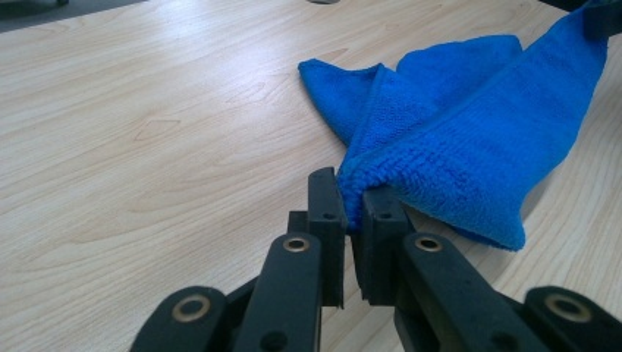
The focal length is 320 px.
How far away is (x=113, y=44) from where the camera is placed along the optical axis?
0.275 metres

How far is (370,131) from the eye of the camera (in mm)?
172

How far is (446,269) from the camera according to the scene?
6.3 centimetres

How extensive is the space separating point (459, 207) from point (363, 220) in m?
0.061

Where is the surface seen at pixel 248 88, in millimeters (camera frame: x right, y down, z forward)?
(-50, -69, 252)

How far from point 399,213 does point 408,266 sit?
1.6cm

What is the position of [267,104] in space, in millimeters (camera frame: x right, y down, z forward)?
(-33, -54, 241)

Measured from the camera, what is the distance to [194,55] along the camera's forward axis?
0.904ft

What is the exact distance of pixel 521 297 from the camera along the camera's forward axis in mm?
164

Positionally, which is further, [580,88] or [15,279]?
[580,88]

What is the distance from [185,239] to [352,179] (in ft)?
0.359

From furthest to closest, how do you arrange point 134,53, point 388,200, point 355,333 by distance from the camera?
point 134,53, point 355,333, point 388,200

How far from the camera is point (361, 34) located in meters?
0.324

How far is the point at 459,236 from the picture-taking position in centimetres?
18.4

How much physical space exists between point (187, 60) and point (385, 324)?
0.249 meters

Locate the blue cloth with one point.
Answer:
(446, 140)

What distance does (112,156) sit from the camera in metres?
0.198

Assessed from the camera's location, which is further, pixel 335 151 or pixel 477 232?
pixel 335 151
